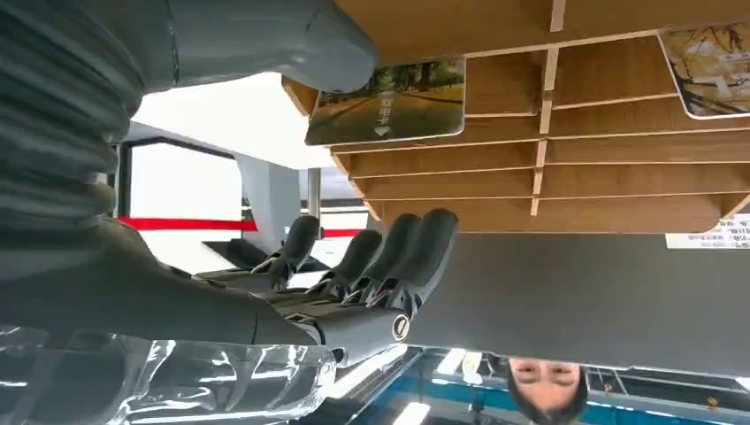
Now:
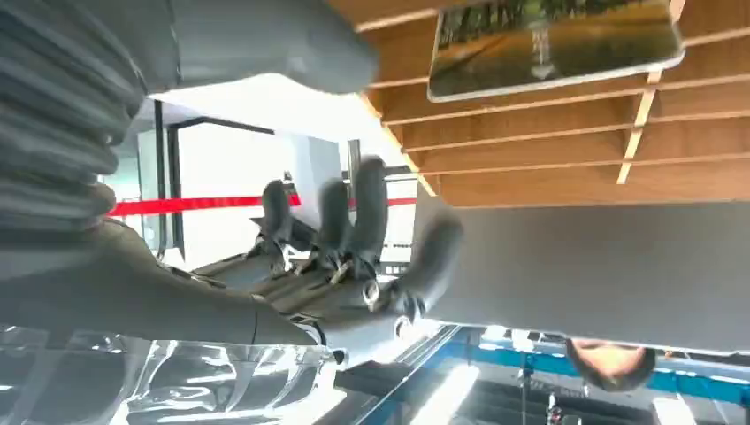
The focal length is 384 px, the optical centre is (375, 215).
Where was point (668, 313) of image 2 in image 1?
[580, 333]
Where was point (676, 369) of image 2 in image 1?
[615, 404]
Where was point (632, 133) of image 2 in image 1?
[536, 173]
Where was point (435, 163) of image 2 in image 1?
[379, 190]
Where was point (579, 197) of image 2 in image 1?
[501, 226]
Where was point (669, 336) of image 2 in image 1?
[581, 353]
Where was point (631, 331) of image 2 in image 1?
[550, 349]
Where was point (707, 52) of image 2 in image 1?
[580, 115]
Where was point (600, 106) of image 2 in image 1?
[511, 150]
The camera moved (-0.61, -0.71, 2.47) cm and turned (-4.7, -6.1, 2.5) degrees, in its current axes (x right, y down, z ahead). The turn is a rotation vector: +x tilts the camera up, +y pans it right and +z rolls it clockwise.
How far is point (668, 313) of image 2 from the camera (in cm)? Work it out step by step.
Match in image 1: (580, 333)
Lens distortion: small
Corrected for the turn = (580, 333) rotated by (4.7, 6.1, -2.5) degrees = (635, 296)
Shift in x = 635 − 668 = -33 px
Pixels from centre = 635 − 375 = 260 px
Depth = (focal length × move right − pixels from centre × move ahead) ÷ shift = (384 × (-0.61) − 260 × 2.47) ÷ (-33) = (-234.24 − 642.2) ÷ (-33) = -876.44 ÷ (-33) = 26.6 cm
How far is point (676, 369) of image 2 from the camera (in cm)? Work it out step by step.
Match in image 1: (615, 404)
Lens distortion: small
Corrected for the turn = (615, 404) rotated by (4.7, 6.1, -2.5) degrees = (674, 367)
Shift in x = 674 − 676 = -2 px, too small to triangulate
Depth ≈ 383.6 cm
